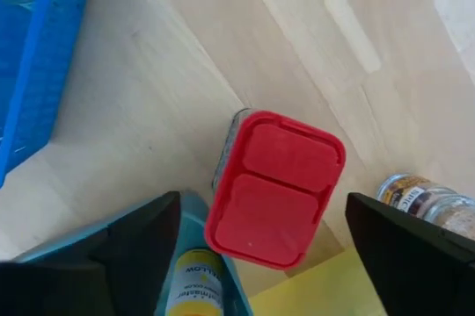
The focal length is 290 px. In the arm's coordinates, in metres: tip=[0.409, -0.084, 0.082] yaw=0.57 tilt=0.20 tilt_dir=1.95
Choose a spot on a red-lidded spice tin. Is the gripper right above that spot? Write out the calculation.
Red-lidded spice tin: at (274, 186)
Where the gripper would land: (263, 196)
Error right in the picture: about 0.004 m
Error up in the picture: about 0.005 m
Picture right, in the arm's axes = (cos(yaw), sin(yaw)) = (cos(0.57), sin(0.57)) = (0.842, 0.540)
Picture up, in the arm's axes = (-sin(yaw), cos(yaw)) = (-0.540, 0.842)
Move = error right * picture right + error up * picture up = 0.004 * (0.842, 0.540) + 0.005 * (-0.540, 0.842) = (0.001, 0.006) m
New position = tip + move = (0.409, -0.084) + (0.001, 0.006) = (0.410, -0.078) m
Distance to move = sqrt(0.001^2 + 0.006^2) = 0.006 m
Lined up (within 0.02 m)? 0.006 < 0.02, so yes
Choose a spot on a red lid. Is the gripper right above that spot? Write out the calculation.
Red lid: at (223, 189)
Where the gripper would land: (263, 196)
Error right in the picture: about -0.017 m
Error up in the picture: about 0.004 m
Picture right, in the arm's axes = (cos(yaw), sin(yaw)) = (cos(0.57), sin(0.57)) = (0.842, 0.540)
Picture up, in the arm's axes = (-sin(yaw), cos(yaw)) = (-0.540, 0.842)
Move = error right * picture right + error up * picture up = -0.017 * (0.842, 0.540) + 0.004 * (-0.540, 0.842) = (-0.016, -0.006) m
New position = tip + move = (0.409, -0.084) + (-0.016, -0.006) = (0.393, -0.090) m
Distance to move = sqrt((-0.016)^2 + (-0.006)^2) = 0.017 m
Lined up (within 0.02 m)? 0.017 < 0.02, so yes
